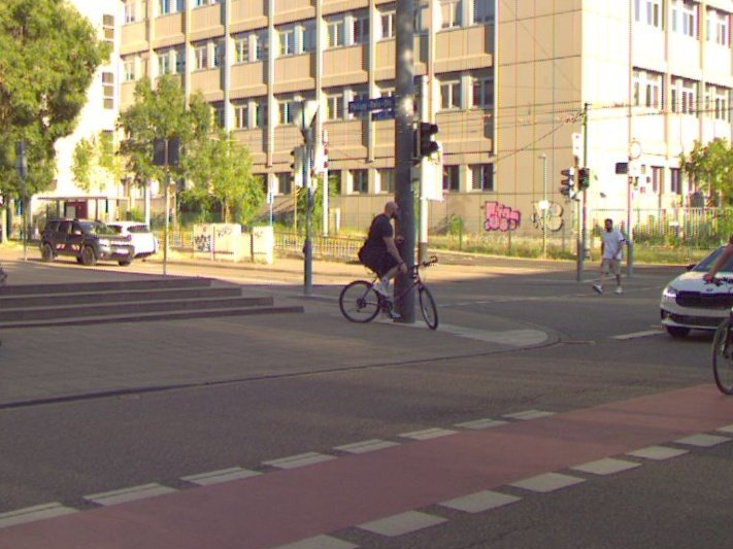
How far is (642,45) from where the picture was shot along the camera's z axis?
61333mm

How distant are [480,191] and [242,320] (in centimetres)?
4606

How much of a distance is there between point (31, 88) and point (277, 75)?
40373 millimetres

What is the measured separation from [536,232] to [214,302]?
142ft

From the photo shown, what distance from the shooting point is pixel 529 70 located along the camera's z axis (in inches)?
2333

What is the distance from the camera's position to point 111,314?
14477 mm

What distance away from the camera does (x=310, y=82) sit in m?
68.1

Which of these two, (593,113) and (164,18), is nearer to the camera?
(593,113)

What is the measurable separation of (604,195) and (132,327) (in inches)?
1849

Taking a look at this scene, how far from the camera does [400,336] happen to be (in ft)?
48.7

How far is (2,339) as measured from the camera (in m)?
11.7

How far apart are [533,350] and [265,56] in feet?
195

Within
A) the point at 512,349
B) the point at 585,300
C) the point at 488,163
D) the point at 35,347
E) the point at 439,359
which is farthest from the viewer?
the point at 488,163

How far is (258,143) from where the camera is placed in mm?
71445

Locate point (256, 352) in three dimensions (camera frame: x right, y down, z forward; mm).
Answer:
(-1318, 905, 12328)

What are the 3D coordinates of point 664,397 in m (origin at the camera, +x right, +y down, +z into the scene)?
(2.59, 1.04, 10.10)

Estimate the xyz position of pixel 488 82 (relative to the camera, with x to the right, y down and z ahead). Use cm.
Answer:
(734, -1156, 6644)

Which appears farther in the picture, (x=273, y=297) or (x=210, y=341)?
(x=273, y=297)

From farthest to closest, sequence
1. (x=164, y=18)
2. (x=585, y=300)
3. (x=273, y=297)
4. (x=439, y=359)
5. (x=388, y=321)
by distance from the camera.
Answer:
1. (x=164, y=18)
2. (x=585, y=300)
3. (x=273, y=297)
4. (x=388, y=321)
5. (x=439, y=359)

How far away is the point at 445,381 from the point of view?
35.3 ft

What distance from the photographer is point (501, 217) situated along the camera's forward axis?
59690 mm

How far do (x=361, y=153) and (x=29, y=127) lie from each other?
3527cm

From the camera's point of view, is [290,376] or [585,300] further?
[585,300]
